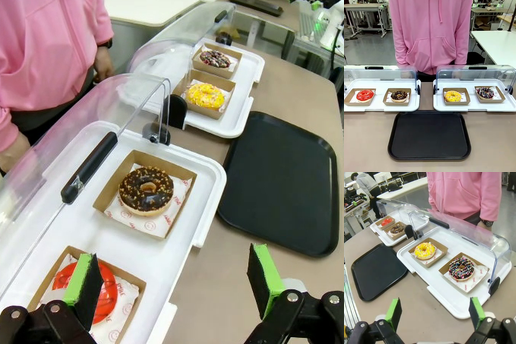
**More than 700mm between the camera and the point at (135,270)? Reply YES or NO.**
NO

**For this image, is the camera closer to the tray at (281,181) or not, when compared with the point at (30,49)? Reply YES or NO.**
NO

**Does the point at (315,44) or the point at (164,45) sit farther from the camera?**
point at (315,44)

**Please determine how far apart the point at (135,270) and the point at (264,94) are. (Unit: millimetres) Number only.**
606

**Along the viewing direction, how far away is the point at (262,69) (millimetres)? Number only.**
853

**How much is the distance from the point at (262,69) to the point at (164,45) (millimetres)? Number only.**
426

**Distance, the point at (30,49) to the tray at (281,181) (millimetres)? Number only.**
562

